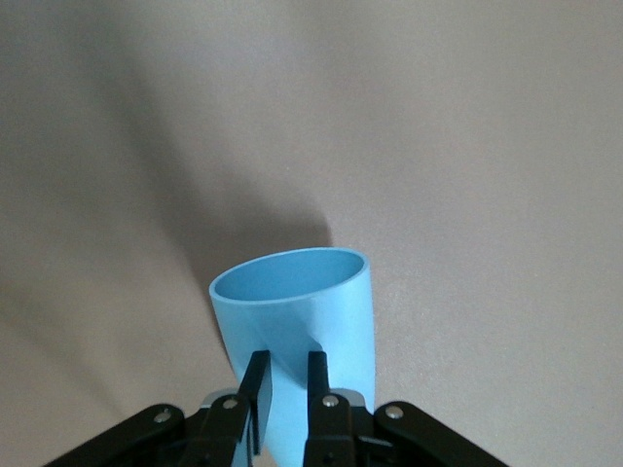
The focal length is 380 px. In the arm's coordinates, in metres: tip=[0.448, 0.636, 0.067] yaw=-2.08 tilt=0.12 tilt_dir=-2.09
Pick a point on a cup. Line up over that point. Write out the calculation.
Cup: at (321, 303)
Spot straight below the gripper: (289, 372)
Gap right in the picture ≈ 0.014 m
Gap up in the picture ≈ 0.033 m
Picture right, in the arm's axes = (cos(yaw), sin(yaw)) = (cos(-2.08), sin(-2.08)) = (-0.487, -0.873)
Picture up, in the arm's axes = (-sin(yaw), cos(yaw)) = (0.873, -0.487)
Move = gap right × picture right + gap up × picture up = 0.014 × (-0.487, -0.873) + 0.033 × (0.873, -0.487) = (0.022, -0.028) m
Goal = tip + move = (0.448, 0.636) + (0.022, -0.028) = (0.470, 0.608) m
Length of the move = √(0.022² + (-0.028)²) = 0.036 m
Lined up before the move (within 0.02 m)? 0.036 ≥ 0.02, so no
